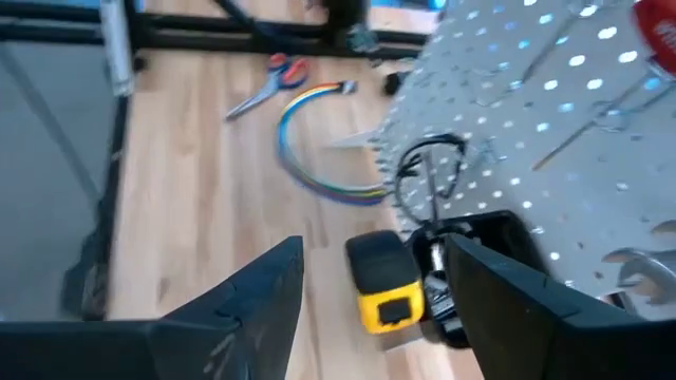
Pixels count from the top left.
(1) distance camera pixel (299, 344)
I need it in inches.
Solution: 16.3
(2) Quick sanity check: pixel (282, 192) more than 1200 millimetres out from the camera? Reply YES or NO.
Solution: NO
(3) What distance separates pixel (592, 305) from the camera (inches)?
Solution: 2.4
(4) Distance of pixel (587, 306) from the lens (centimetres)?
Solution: 6.1
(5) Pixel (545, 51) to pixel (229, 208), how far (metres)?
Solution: 0.409
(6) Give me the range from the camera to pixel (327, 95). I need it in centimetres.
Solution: 62.7
